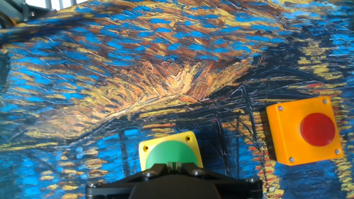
* **the red button at (305, 131) width across:** 1.6 in
* **depth of the red button at (305, 131):** 11.4 in
* **true distance the red button at (305, 131) to the large green button at (166, 152):** 6.4 in
